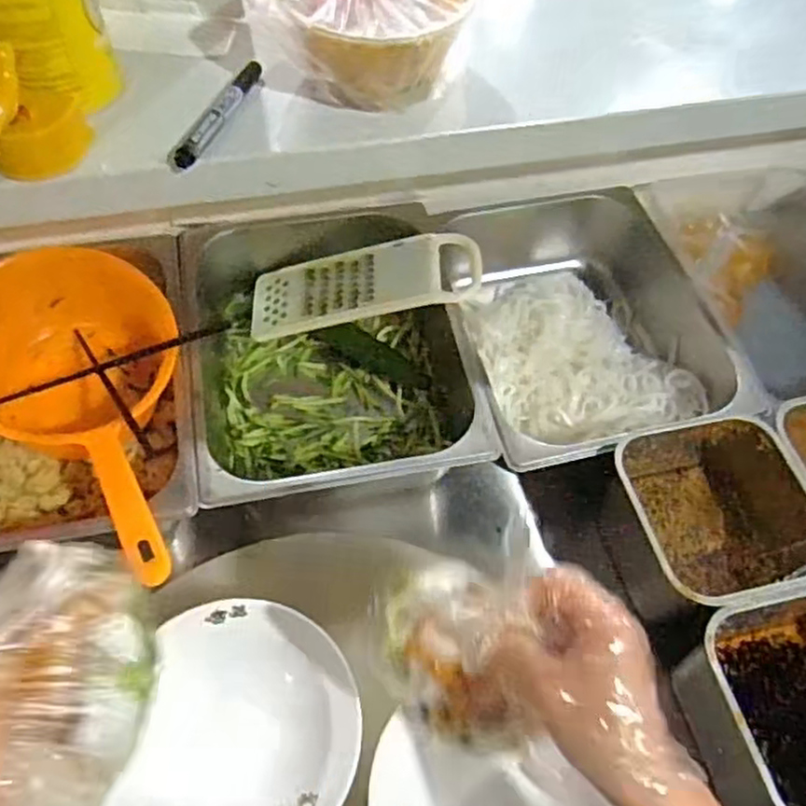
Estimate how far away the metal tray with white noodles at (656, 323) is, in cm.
76.0
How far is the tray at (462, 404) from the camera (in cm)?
72.7
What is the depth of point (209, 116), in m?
0.593
